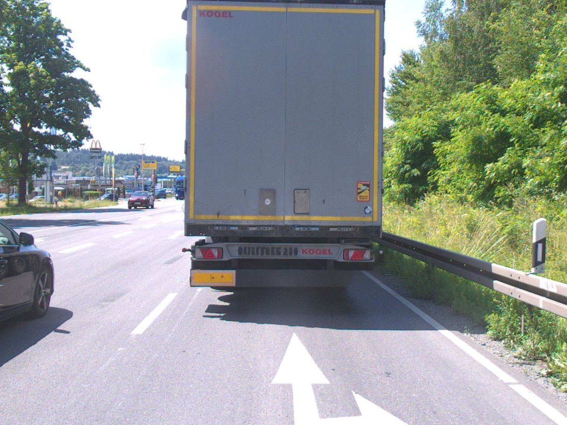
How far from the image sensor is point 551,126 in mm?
19477

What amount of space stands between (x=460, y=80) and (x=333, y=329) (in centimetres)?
3030

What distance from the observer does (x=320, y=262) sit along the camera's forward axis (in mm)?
9174

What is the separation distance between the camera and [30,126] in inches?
2106

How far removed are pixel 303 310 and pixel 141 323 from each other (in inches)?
81.3

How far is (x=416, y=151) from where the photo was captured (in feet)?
95.6

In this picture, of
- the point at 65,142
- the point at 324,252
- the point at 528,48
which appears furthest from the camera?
the point at 65,142

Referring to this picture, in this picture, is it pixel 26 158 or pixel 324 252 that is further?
pixel 26 158

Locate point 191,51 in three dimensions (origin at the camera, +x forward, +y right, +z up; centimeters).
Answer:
(822, -117, 193)

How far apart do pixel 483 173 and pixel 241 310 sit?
1427cm

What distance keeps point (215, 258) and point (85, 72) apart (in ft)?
162

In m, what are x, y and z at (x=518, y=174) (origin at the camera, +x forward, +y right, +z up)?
(19.49, 7.06, 1.08)

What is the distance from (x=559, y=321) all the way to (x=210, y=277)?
4296 millimetres

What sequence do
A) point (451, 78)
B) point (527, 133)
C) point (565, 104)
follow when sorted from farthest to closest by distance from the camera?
point (451, 78) > point (527, 133) > point (565, 104)

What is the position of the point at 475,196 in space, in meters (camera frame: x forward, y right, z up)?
(21.47, 6.33, 0.51)

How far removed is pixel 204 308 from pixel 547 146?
1383 cm

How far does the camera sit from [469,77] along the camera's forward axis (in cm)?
3569

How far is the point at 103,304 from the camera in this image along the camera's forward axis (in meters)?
9.15

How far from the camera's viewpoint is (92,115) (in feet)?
194

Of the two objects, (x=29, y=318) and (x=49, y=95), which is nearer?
(x=29, y=318)

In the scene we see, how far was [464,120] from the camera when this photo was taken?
24.5 m

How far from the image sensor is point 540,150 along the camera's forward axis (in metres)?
18.2

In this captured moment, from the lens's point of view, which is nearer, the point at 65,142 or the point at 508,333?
the point at 508,333
